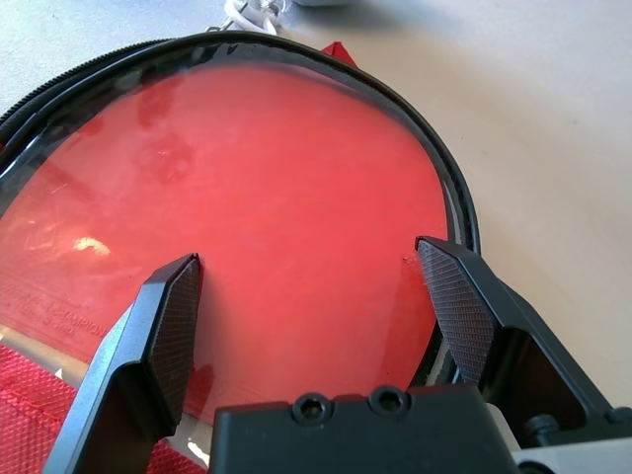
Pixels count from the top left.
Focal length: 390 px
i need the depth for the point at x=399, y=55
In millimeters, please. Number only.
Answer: 179
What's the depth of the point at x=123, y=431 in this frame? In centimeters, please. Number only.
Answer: 7.3
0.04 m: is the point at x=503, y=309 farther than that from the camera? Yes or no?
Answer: Yes.
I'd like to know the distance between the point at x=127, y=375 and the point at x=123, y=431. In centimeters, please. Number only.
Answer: 1.0
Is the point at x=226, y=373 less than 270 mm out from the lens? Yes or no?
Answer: Yes.
